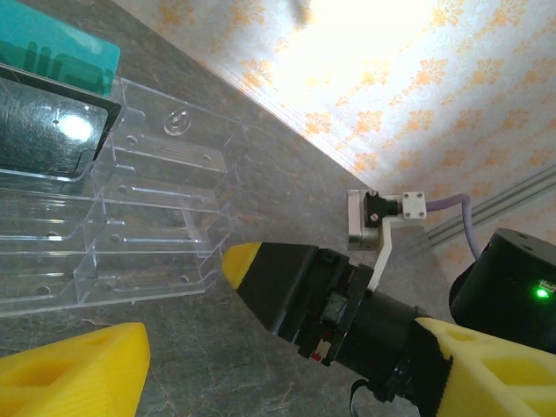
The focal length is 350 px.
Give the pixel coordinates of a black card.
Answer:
(41, 130)

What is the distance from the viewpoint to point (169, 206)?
30.9 centimetres

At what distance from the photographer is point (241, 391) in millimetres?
259

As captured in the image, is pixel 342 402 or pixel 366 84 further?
pixel 366 84

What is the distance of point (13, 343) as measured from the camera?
0.179 metres

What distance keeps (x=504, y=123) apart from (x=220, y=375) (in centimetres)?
69.6

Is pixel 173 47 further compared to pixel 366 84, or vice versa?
pixel 366 84

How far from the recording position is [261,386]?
0.902ft

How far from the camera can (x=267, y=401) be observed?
0.891 ft

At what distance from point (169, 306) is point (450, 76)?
1.877ft

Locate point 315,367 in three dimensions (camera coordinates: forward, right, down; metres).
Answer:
(0.331, 0.036, 0.153)

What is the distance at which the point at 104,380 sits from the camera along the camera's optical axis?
7.1cm

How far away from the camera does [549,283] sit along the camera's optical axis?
0.168m

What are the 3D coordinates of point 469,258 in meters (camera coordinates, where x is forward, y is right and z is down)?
(0.843, 0.468, 0.122)

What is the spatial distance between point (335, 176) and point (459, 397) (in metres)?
0.587

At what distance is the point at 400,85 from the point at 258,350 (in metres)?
0.492

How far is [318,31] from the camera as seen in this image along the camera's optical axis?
501 mm

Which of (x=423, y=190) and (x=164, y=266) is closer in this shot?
(x=164, y=266)

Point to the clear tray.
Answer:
[130,219]

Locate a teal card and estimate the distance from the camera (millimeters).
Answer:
(50, 51), 163 millimeters
